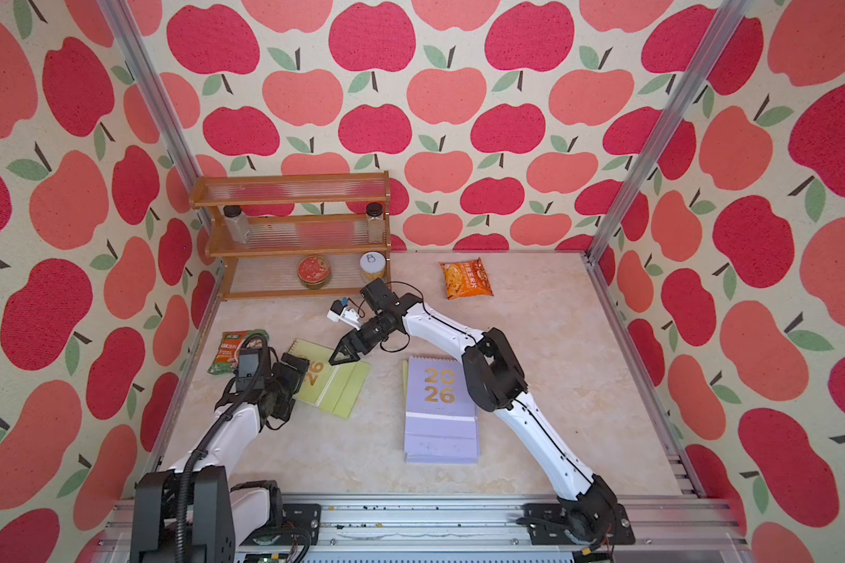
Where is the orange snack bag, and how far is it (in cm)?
(459, 276), 111.6 cm
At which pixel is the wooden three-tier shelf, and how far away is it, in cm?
(310, 231), 119.4 cm
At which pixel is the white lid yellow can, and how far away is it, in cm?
(372, 262), 111.7 cm
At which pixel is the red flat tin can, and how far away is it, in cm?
(313, 272), 112.0 cm
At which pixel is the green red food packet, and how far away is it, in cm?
(231, 341), 100.2 cm
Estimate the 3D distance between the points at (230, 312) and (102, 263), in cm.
38.9
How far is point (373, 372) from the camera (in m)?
0.968
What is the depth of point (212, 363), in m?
0.961
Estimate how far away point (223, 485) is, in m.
0.442
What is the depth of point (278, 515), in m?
0.683
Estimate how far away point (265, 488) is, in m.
0.654
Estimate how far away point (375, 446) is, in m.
0.856
